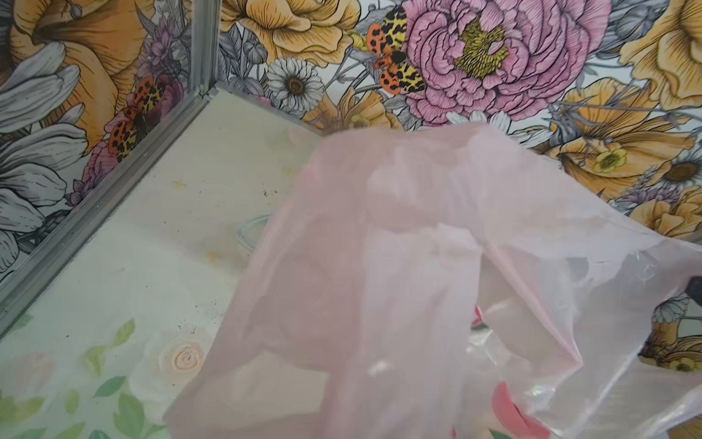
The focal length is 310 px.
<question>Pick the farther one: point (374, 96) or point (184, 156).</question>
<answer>Point (374, 96).</answer>
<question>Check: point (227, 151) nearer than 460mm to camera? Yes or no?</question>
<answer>No.</answer>
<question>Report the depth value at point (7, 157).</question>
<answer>331mm.</answer>
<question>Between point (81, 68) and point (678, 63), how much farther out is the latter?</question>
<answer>123mm.</answer>
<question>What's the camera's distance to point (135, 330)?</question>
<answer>398mm.</answer>
